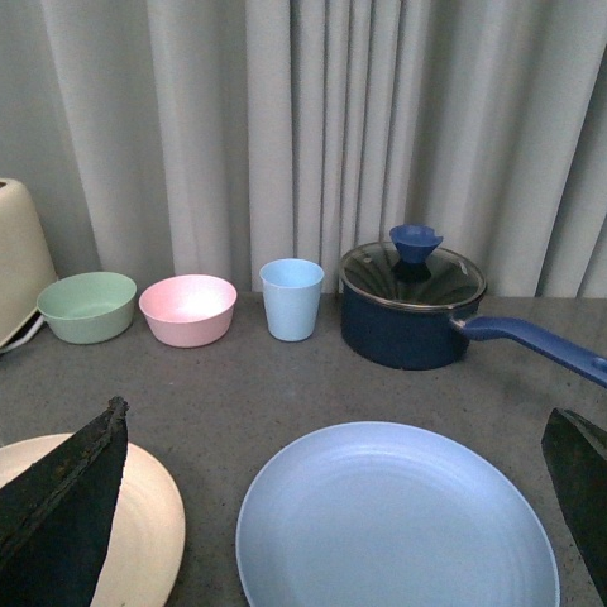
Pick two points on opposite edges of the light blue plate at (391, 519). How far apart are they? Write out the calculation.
Physical span ≈ 22.3 cm
Opposite edges: (239, 514), (535, 514)
Apparent span = 535 - 239 = 296 px
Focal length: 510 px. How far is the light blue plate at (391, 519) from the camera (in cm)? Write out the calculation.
Distance from the camera = focal length * physical span / apparent span = 510 * 22.3 / 296 = 38.4 cm
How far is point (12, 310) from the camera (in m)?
0.594
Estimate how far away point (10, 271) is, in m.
0.593
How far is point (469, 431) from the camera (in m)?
0.491
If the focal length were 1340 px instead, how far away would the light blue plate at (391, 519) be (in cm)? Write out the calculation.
Distance from the camera = focal length * physical span / apparent span = 1340 * 22.3 / 296 = 101.0 cm
